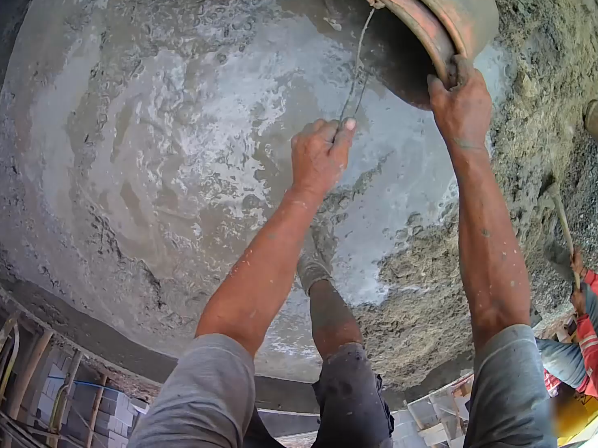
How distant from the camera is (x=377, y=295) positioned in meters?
0.719

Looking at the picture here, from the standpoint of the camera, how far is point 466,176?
23.4cm

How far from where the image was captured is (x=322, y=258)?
641 mm

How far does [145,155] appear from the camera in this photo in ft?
1.595

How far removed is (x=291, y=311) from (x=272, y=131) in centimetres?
53.3

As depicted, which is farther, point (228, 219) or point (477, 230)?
point (228, 219)

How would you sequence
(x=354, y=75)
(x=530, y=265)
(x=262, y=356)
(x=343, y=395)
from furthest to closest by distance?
1. (x=530, y=265)
2. (x=262, y=356)
3. (x=354, y=75)
4. (x=343, y=395)

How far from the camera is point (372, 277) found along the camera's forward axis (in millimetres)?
682

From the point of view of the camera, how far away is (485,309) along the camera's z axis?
0.704 ft

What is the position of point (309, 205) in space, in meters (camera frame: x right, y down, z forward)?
(0.013, -0.023, 0.321)

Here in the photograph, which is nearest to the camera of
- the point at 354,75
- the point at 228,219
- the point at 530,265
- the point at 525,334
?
the point at 525,334

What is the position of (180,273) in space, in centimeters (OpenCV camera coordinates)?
(-34.4, 14.1, 66.0)

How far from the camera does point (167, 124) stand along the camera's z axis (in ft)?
1.505

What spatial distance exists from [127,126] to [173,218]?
260mm

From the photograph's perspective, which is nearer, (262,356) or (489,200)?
(489,200)

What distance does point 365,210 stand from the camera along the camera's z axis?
1.906ft

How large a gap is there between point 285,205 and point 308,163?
63mm

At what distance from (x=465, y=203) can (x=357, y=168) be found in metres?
0.322

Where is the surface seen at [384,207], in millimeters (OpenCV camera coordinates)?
(206, -40, 581)

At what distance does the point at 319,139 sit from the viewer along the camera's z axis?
321 mm

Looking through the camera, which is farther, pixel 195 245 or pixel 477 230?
pixel 195 245

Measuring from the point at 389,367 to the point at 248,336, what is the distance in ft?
3.151

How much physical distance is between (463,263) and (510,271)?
65mm
